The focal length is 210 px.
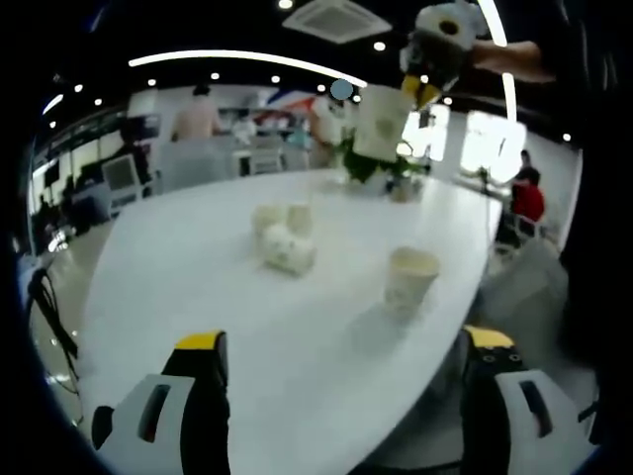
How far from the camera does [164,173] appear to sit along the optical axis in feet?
2.584

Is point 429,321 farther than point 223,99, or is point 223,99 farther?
point 223,99

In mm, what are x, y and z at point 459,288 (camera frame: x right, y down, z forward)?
(249, 92, 366)

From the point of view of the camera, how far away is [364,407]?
17.1 cm

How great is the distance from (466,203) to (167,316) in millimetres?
1419

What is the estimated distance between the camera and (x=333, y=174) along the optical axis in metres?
1.337

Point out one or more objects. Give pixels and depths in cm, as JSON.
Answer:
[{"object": "green plant", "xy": [371, 165], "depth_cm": 83.7}, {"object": "big white table", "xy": [198, 287], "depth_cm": 29.9}, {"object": "paper cup", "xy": [381, 121], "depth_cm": 19.4}]

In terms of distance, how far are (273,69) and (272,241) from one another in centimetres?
583.3

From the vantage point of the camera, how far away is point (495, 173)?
115.82 inches

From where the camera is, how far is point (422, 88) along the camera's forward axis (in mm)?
187

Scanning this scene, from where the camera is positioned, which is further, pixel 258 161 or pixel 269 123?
pixel 269 123

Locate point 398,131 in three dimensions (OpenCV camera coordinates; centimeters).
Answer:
(6.9, -12.3, 20.3)

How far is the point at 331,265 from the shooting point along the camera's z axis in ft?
1.334

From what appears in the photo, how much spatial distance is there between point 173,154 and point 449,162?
557.1cm

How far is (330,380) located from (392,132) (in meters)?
0.282

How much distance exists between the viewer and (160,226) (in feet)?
1.578

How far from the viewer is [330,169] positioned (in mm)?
1523

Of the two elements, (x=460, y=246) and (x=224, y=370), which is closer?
(x=224, y=370)
